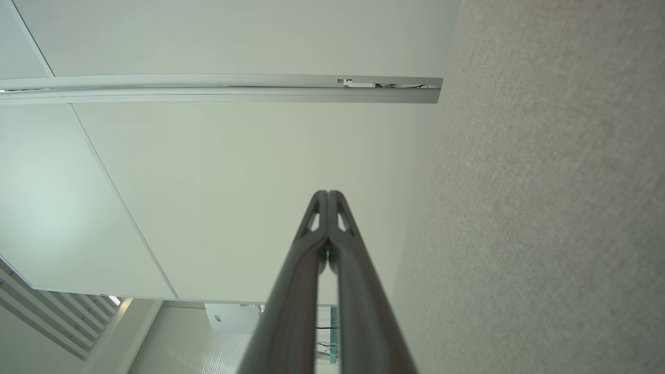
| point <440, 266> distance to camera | 31.1 centimeters |
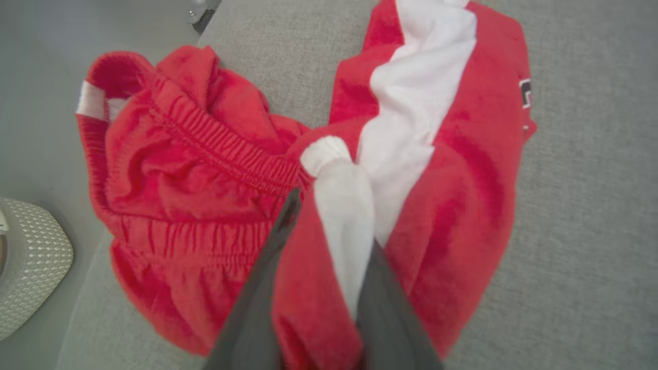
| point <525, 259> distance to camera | 11.0 centimeters |
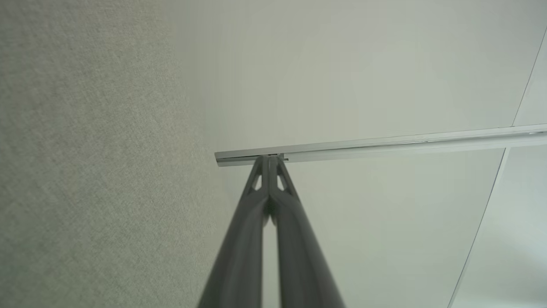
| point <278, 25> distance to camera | 57.1 centimeters |
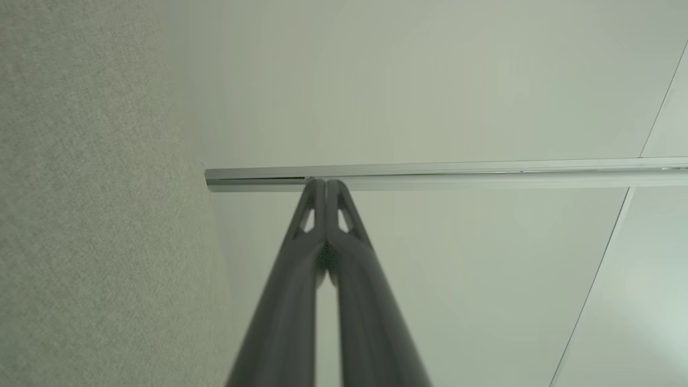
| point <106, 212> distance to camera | 21.7 centimeters |
